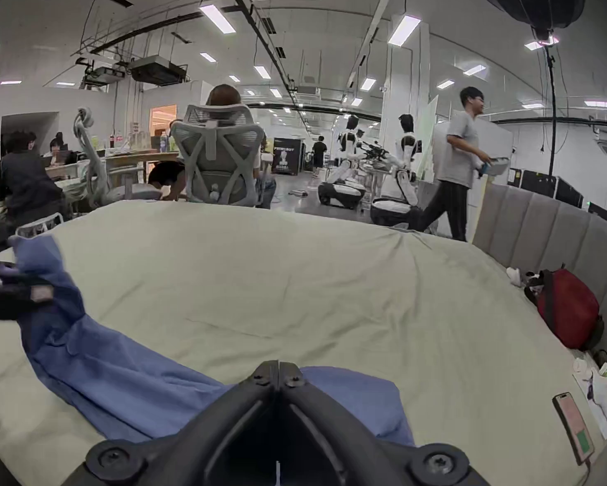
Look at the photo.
Give me the depth of point 142,186. Reply in plain English.
Around 160 centimeters.

What's the camera's distance to point 281,207? Reply in plain English.
I'd estimate 349 centimeters.

Need depth of point 398,74 from the camera. Reply in plain English.
Approximately 459 centimeters.

Which is further into the scene, point 456,405 or point 417,92? Reply in plain English.
Point 417,92 is more distant.

Estimate the true distance between point 270,357 and point 398,74. Reply in plain English.
Estimated: 658 centimeters.

depth of point 270,357 relative to point 117,412, how much more
Reply in plain English.
Estimated 16 centimeters.

